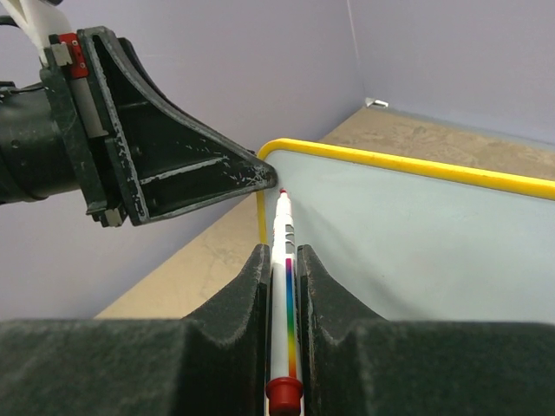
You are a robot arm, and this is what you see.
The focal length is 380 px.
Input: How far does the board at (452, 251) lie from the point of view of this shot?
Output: Its depth is about 17.2 cm.
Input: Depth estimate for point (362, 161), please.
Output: The depth is 19.1 cm.
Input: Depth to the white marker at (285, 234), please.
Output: Estimated at 17.0 cm.
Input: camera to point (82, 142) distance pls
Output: Approximately 18.4 cm.
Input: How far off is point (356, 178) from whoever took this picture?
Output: Its depth is about 19.9 cm.
